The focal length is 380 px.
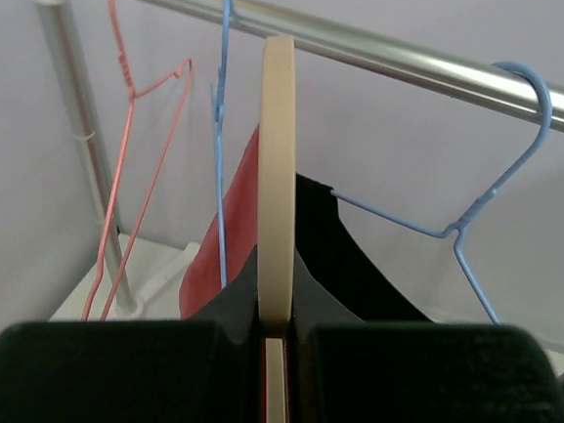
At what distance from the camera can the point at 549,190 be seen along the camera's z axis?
53.3 cm

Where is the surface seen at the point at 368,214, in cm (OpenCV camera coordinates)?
(14.4, 0.5, 63.6)

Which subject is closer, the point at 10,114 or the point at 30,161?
the point at 10,114

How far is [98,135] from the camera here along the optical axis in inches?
25.67

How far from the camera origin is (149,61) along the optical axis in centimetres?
54.4

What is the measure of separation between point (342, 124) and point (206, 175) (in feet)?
0.838

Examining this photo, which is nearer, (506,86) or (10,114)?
(506,86)

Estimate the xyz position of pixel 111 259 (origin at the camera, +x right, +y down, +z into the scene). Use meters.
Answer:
(-0.249, 0.070, 0.556)

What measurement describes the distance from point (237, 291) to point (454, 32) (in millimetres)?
456

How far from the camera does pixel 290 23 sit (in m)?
0.237

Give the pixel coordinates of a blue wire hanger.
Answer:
(472, 214)

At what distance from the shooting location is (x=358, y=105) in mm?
517

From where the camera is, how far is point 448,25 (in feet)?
1.415

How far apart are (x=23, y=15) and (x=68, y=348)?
1.950ft

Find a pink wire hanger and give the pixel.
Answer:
[126, 136]

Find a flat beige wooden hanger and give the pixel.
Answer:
[277,165]

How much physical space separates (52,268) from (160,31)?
439 mm

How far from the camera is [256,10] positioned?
0.801 ft

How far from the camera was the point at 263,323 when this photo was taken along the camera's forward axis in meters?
0.077

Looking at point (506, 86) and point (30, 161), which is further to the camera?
point (30, 161)
